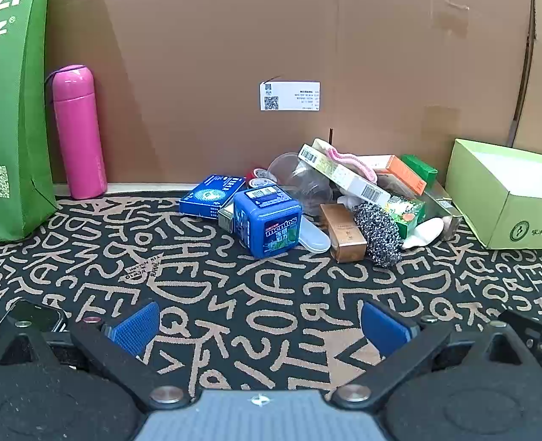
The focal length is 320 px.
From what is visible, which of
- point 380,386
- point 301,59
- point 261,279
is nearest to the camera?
point 380,386

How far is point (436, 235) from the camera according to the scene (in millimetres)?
338

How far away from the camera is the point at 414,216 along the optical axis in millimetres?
333

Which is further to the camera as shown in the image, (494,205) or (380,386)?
(494,205)

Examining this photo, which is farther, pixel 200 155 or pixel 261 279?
pixel 200 155

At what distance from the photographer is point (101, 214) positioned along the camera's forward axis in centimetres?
37.3

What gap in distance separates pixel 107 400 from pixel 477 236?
1.412ft

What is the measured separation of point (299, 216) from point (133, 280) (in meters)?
0.175

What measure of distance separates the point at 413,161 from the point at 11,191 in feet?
1.750

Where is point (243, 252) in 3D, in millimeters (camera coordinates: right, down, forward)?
(-28, 32, 326)

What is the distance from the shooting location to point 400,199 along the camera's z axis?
0.359 meters

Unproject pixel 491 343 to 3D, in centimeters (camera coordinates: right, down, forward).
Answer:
(6.9, 3.7, 7.6)

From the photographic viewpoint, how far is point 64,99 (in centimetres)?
34.5

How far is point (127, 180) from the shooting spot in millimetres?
462

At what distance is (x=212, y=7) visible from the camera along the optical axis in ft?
1.102

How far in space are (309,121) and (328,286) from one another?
23.3 cm

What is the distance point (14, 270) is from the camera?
271 millimetres

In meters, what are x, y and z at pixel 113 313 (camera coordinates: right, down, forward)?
(-0.137, 0.081, 0.245)

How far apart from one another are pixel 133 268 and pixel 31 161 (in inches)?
8.15

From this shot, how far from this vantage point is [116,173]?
0.454m

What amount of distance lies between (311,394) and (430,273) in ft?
0.953

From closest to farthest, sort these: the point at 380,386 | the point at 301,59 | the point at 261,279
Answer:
the point at 380,386, the point at 261,279, the point at 301,59

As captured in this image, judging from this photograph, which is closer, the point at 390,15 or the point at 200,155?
the point at 390,15
